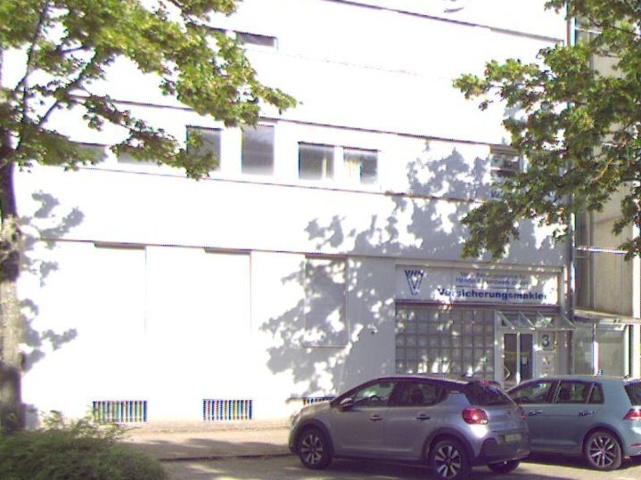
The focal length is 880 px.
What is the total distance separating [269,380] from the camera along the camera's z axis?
2022cm

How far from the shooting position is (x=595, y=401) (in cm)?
1343

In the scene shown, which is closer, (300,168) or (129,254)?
(129,254)

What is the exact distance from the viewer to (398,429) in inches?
495

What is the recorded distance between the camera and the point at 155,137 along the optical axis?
13.0m

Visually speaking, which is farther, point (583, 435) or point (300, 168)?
point (300, 168)

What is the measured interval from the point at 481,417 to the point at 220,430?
7253mm

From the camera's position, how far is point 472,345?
72.1ft

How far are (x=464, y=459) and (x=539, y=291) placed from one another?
1149 centimetres

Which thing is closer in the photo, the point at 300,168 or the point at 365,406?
the point at 365,406

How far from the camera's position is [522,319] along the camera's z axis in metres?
22.2

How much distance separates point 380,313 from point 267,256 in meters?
2.95

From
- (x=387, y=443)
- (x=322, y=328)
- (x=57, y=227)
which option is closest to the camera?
(x=387, y=443)

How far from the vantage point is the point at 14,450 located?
11546 mm

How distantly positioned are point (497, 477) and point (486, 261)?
34.9 ft

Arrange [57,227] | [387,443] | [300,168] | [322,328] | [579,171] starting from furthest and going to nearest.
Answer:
1. [300,168]
2. [322,328]
3. [57,227]
4. [579,171]
5. [387,443]

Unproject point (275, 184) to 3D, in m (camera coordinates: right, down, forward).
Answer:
(-0.95, -1.18, 20.69)

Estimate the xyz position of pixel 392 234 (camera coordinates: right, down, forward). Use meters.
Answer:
(1.79, -0.14, 21.35)

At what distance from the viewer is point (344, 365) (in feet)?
67.9

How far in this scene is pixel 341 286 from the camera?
20994mm

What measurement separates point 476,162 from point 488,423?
446 inches

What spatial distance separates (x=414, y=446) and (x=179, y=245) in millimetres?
9224

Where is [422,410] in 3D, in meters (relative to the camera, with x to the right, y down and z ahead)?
(1.47, 2.34, 12.44)
